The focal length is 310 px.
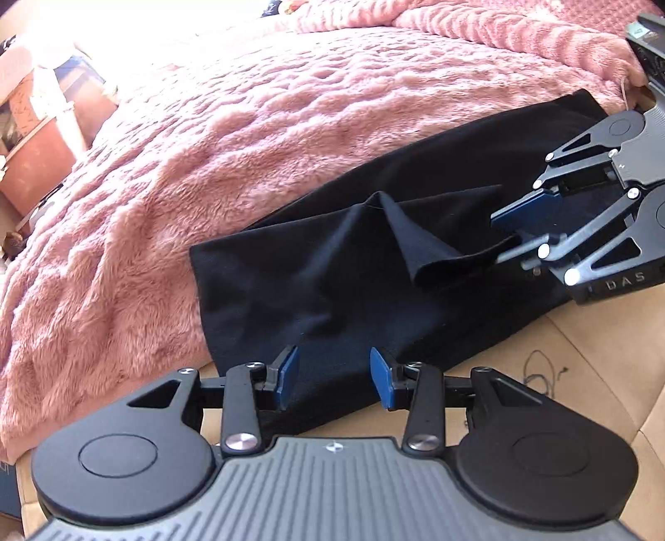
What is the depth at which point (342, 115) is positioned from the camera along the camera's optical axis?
0.32 m

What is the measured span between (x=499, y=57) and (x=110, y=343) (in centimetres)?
81.1

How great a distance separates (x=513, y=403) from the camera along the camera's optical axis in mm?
77

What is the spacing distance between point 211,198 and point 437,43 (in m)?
0.79

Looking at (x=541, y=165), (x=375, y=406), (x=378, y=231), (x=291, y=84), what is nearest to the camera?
(x=375, y=406)

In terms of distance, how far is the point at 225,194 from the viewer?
280 millimetres

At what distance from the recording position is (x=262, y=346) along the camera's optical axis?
0.20 meters

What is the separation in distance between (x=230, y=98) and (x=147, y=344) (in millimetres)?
478

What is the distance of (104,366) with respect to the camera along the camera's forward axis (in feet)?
0.72

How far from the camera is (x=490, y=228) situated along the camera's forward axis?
24.3 cm

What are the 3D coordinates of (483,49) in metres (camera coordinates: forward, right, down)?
(0.546, 0.377, -0.571)

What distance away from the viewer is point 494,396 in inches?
2.97

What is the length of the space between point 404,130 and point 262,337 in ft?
0.85

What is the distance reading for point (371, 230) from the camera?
0.22 metres

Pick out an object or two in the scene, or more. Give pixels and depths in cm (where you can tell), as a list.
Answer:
- cardboard box (36,167)
- pink fuzzy blanket (232,149): 32.0 cm

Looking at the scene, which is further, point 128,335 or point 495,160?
point 495,160

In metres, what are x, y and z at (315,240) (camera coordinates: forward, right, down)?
(0.237, -0.013, -0.029)
